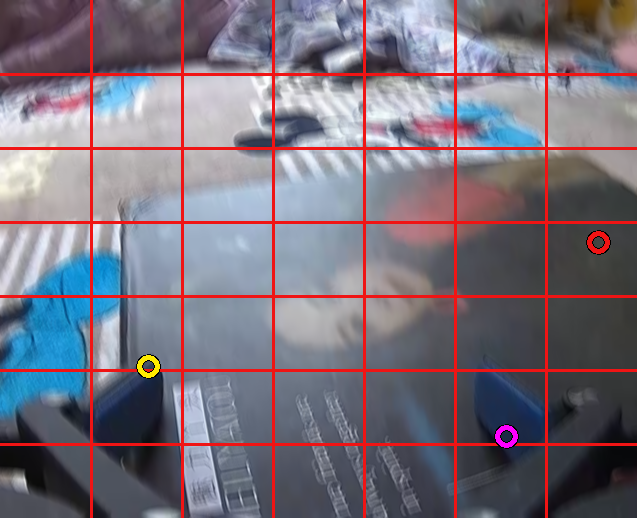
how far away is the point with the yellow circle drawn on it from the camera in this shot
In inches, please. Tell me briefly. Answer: Somewhere near 5.2 in.
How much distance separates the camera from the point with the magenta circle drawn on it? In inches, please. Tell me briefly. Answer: Around 4.7 in.
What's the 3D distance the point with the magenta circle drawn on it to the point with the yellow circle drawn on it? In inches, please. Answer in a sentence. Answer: My estimate is 3.6 in.
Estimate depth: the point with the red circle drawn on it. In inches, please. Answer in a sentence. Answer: It's 8.4 in away.
